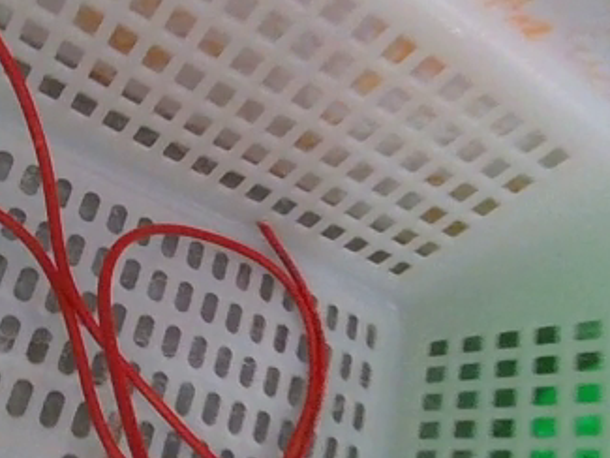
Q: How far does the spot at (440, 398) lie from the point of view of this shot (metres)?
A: 0.256 m
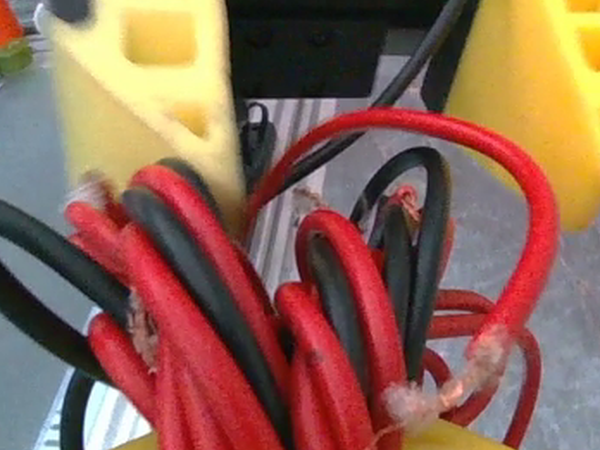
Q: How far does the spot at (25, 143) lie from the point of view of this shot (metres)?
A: 0.703 m
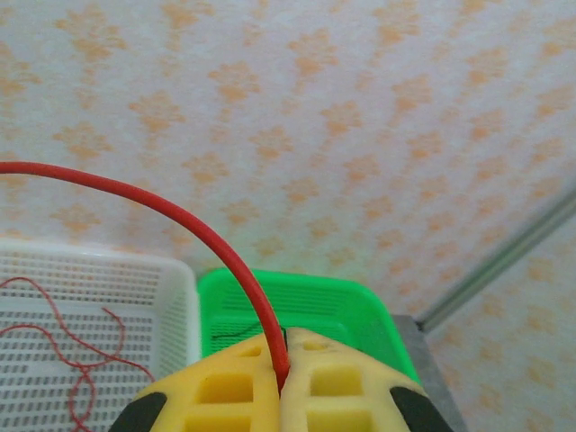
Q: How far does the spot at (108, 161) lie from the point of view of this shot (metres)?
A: 0.429 m
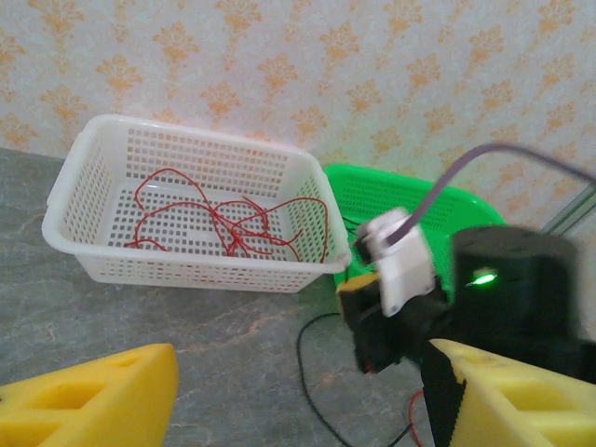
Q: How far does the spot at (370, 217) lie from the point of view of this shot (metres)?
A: 0.712 m
